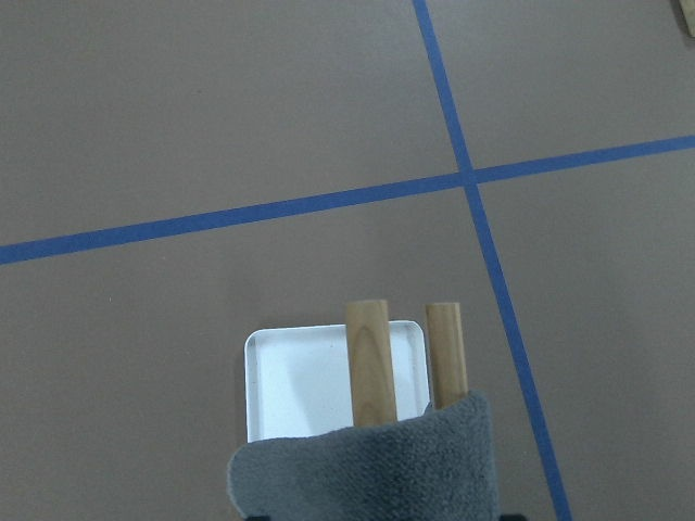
Work out how far the surface at (460, 303) is from the surface at (359, 144).
roughly 122 mm
Give me the depth of the surface at (359, 144).
Estimated at 330 mm.
The surface at (193, 274) is how far from the camera?
Around 291 mm.
depth of the surface at (419, 220)
It's 329 mm away.
From this vantage point, how far off is the surface at (230, 294)?
It's 293 mm away.
What's the camera's distance to the surface at (460, 303)?
The surface at (460, 303) sits about 324 mm away.
what is distance of the surface at (305, 258) to the camera
I'd estimate 308 mm.
